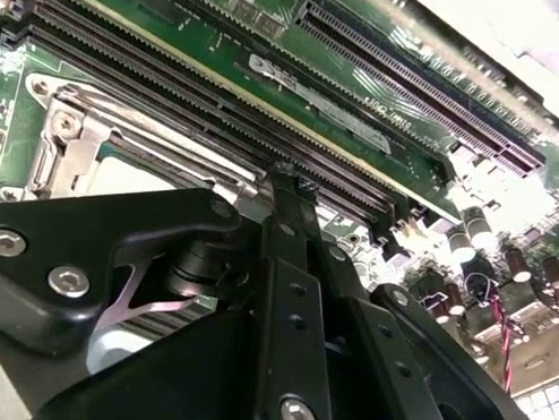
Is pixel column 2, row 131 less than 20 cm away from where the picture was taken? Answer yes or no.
yes
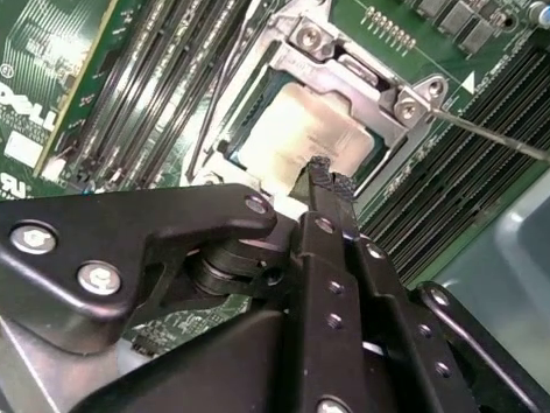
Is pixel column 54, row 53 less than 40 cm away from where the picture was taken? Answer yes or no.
yes
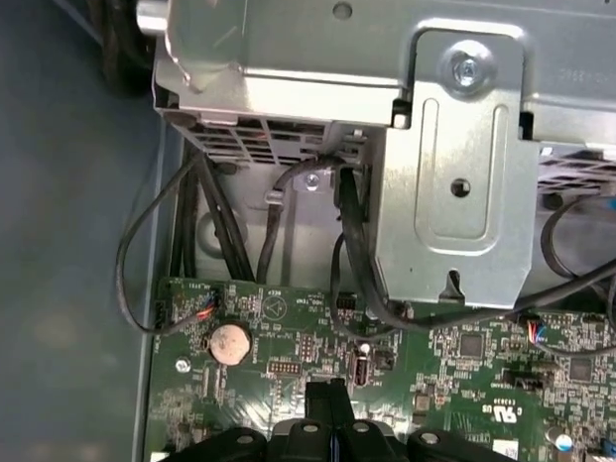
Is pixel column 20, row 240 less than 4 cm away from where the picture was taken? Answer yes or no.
no
